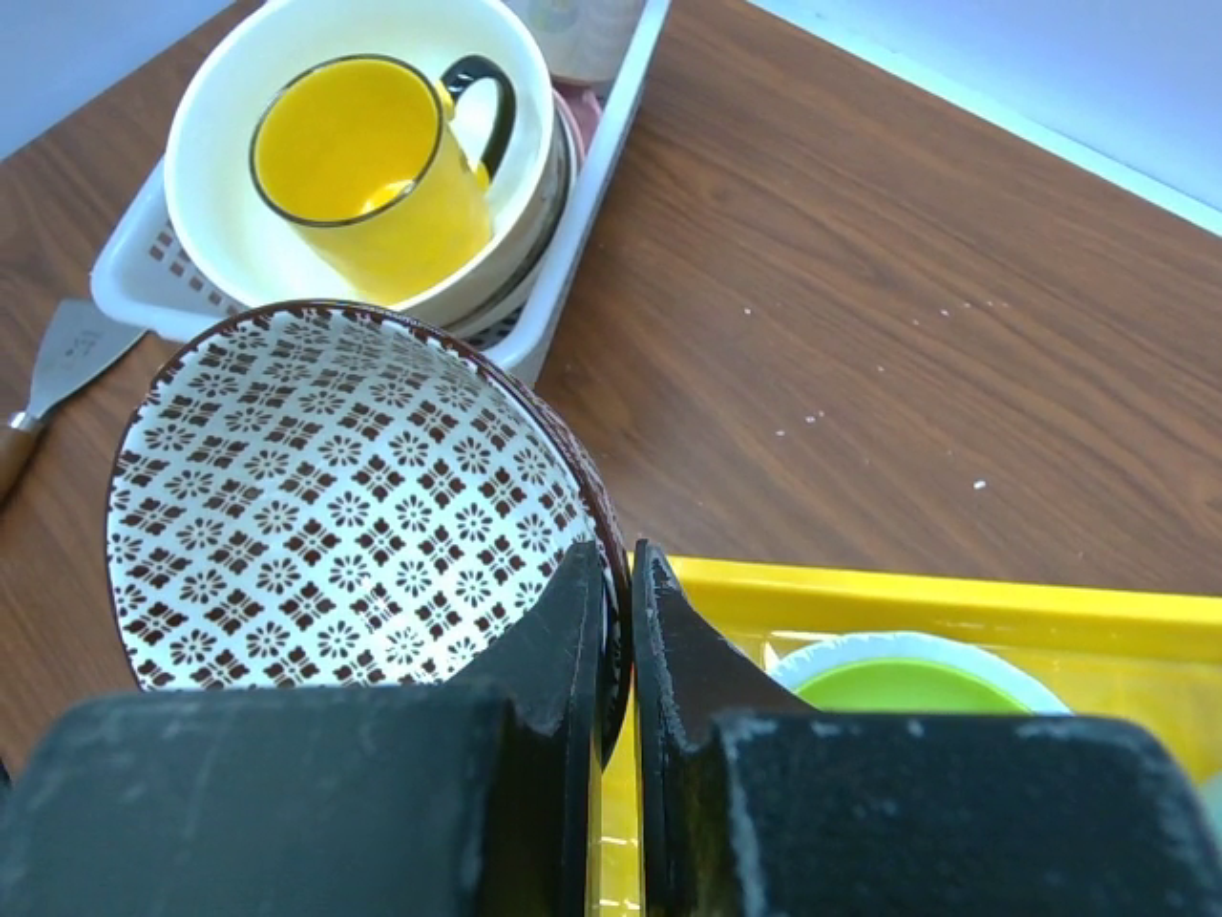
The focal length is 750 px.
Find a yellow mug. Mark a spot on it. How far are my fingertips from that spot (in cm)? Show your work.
Where the fingertips would meet: pixel (619, 560), depth ≈ 14.9 cm
Yellow mug: pixel (358, 161), depth ≈ 37.5 cm
Forward = object depth - fingertip depth = 37.5 - 14.9 = 22.6 cm
Right of the fingertips ≈ -13.4 cm
Down from the fingertips ≈ -17.3 cm
Straight-line distance = √(forward² + right² + down²) = √(22.6² + (-13.4)² + (-17.3)²) = 31.5 cm
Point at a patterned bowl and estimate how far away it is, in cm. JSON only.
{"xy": [346, 501], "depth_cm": 18.5}
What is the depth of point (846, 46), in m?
0.547
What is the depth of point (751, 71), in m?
0.547
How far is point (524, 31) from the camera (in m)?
0.338
